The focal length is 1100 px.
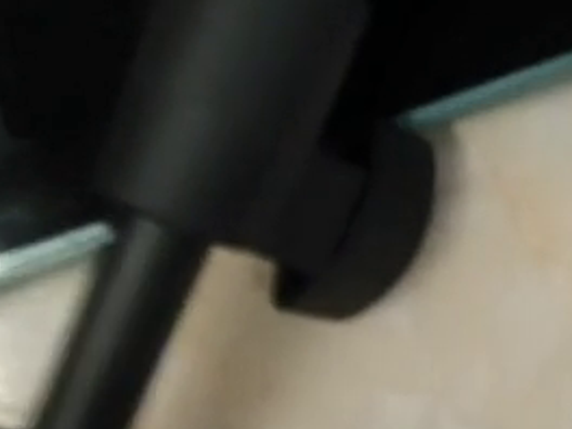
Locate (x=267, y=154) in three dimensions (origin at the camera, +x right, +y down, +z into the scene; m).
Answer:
(-0.002, -0.006, 0.119)

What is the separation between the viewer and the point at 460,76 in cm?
14.5

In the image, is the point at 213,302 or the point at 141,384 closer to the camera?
the point at 141,384

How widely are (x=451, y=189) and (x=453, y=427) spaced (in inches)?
1.28

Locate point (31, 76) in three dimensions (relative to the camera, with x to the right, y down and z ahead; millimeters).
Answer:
(-37, -20, 159)

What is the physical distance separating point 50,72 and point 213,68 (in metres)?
0.05

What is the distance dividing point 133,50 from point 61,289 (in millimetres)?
36

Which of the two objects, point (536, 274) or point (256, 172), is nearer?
point (256, 172)

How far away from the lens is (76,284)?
15.9cm

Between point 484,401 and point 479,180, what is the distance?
0.099ft

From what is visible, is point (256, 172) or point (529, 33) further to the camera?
point (529, 33)

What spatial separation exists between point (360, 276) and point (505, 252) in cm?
2.4

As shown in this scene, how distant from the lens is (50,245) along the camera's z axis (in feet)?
0.50

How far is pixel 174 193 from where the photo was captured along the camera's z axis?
118 millimetres

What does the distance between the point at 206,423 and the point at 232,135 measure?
51mm

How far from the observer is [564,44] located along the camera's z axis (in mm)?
143

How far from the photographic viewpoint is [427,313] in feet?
0.49

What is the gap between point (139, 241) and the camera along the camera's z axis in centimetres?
12.1

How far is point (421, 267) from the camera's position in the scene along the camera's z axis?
0.15 m

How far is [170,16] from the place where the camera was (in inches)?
4.70

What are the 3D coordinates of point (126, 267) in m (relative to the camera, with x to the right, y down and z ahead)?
(-0.018, 0.006, 0.122)
